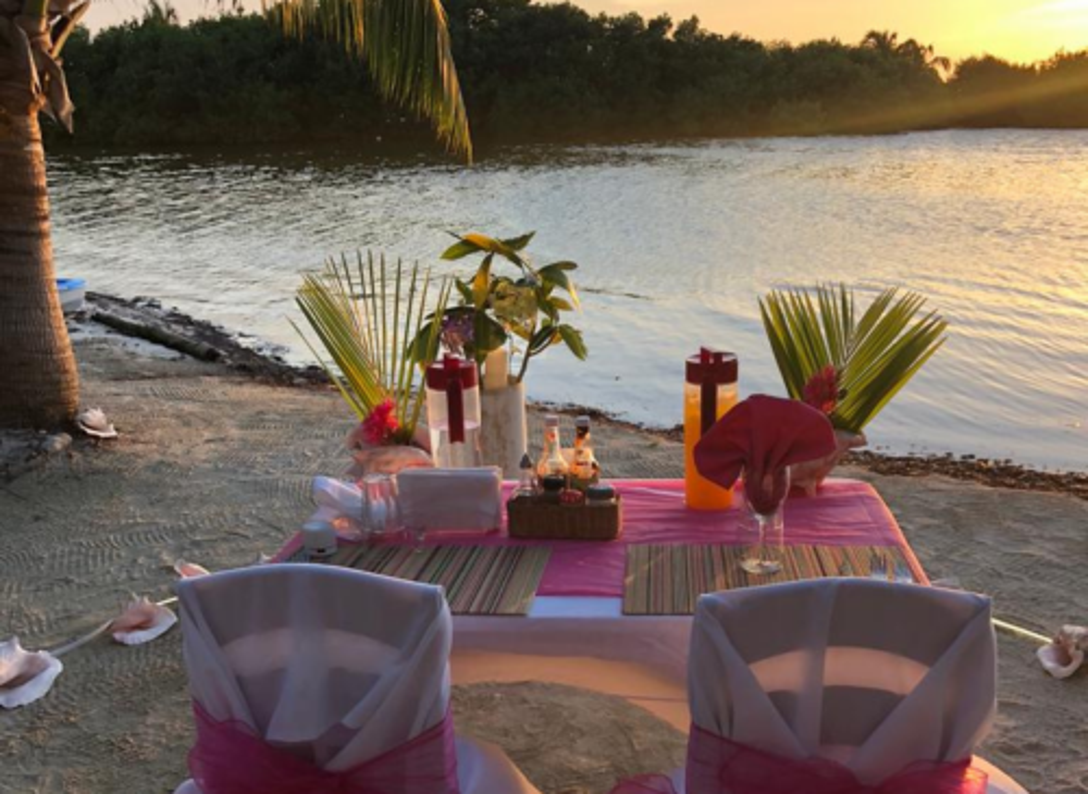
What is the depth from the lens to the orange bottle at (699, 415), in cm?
272.3
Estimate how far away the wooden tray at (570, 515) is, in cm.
254.5
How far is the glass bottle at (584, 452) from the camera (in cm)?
265.0
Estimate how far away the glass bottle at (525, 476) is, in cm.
265.4
